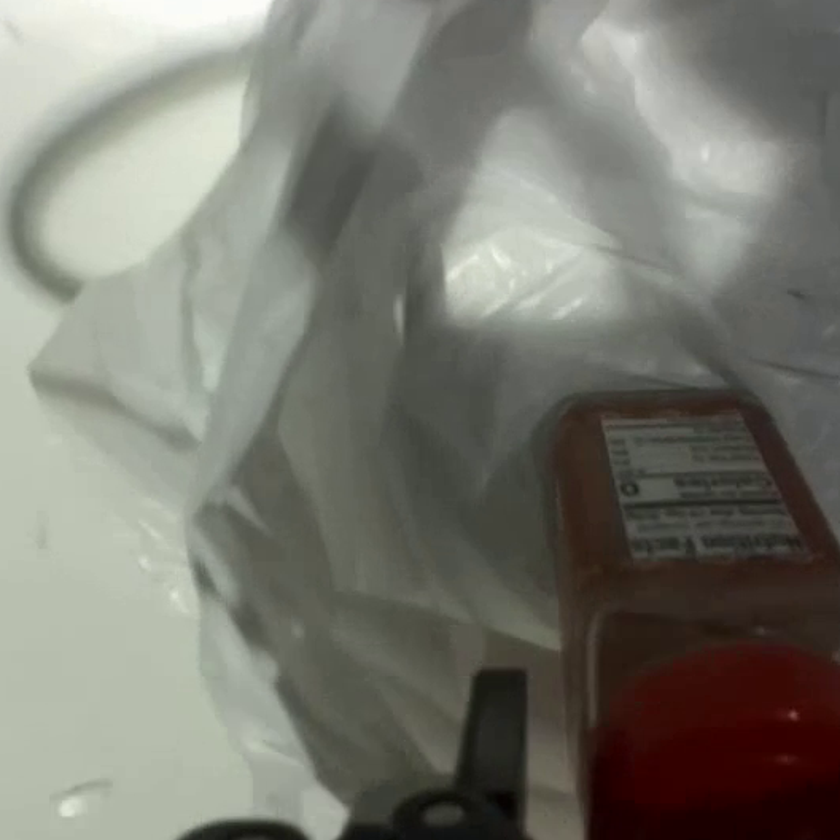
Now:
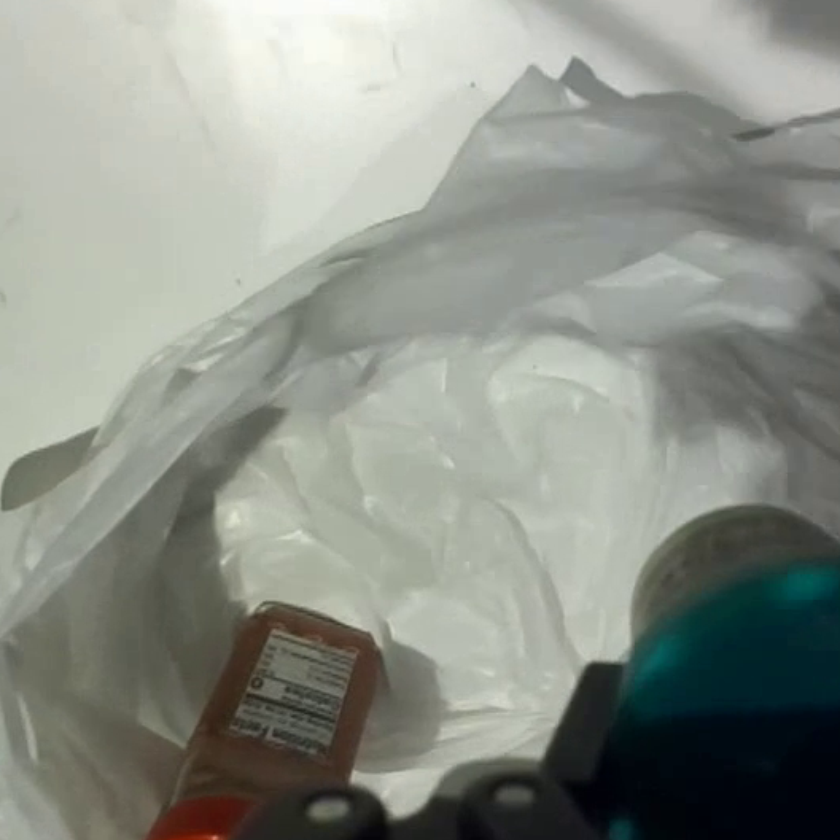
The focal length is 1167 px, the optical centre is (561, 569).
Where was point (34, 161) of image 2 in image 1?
out of view
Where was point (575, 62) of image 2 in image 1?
out of view
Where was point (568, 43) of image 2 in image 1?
out of view
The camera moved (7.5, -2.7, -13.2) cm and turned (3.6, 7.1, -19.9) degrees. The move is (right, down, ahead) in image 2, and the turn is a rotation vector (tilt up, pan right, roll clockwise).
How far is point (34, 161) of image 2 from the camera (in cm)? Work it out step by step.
Same point in image 1: out of view, so can't triangulate
Estimated depth ≈ 30.7 cm
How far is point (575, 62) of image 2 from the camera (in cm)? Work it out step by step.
Same point in image 1: out of view, so can't triangulate
Estimated depth ≈ 29.2 cm
